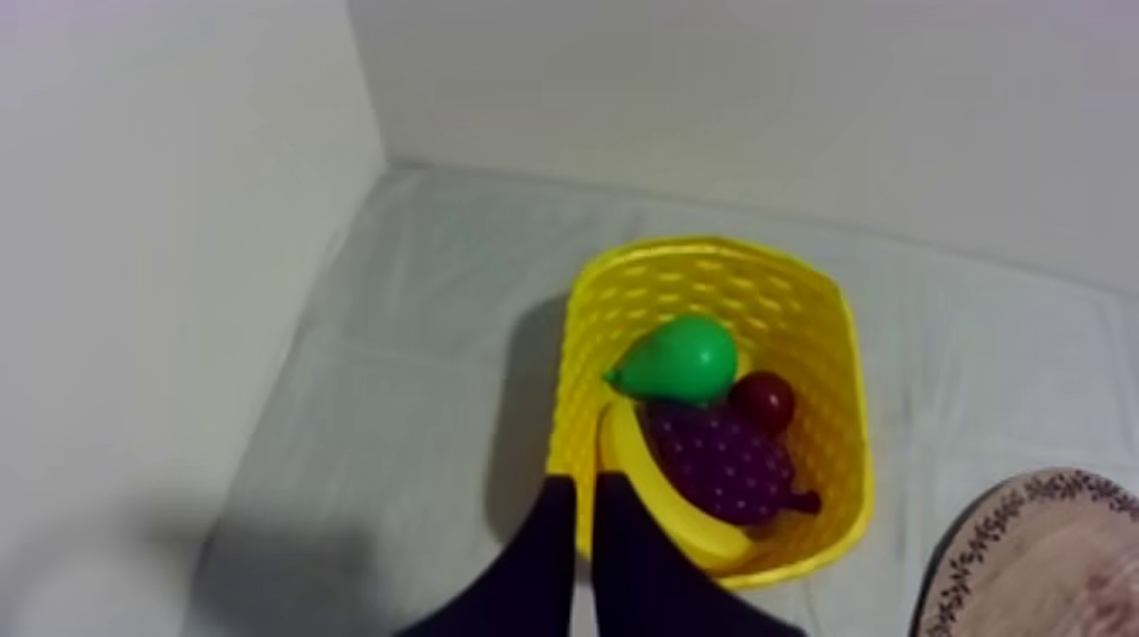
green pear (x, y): (678,360)
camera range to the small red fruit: 45.2cm
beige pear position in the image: no beige pear in view
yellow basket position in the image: (712,256)
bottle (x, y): no bottle in this image
